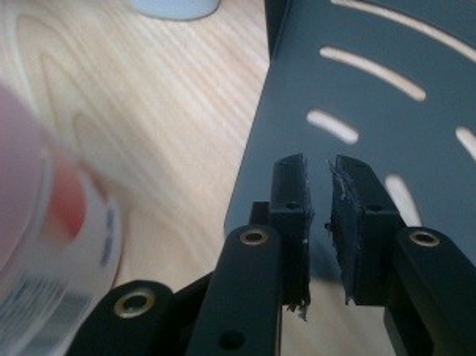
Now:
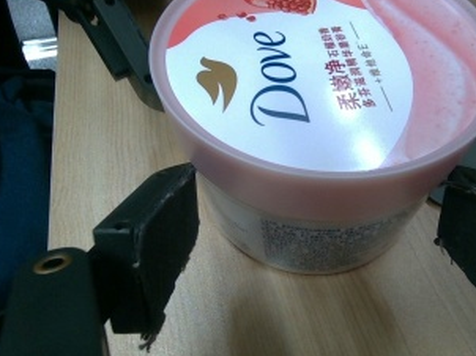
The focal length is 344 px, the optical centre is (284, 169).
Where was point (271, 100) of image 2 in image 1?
out of view
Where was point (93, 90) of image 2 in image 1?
out of view
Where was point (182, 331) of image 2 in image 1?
out of view
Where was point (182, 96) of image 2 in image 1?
out of view
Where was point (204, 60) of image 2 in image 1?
out of view
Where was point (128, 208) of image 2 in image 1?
on the gripper
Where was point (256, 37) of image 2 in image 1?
out of view
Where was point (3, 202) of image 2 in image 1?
out of view
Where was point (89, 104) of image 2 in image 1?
out of view
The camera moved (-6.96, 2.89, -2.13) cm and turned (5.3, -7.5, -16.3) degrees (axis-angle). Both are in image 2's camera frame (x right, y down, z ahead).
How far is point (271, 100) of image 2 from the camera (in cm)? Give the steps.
In image 1: out of view, so can't triangulate
Depth ≈ 7.3 cm
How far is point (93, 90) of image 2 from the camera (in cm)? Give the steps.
In image 1: out of view, so can't triangulate
Depth ≈ 17.9 cm
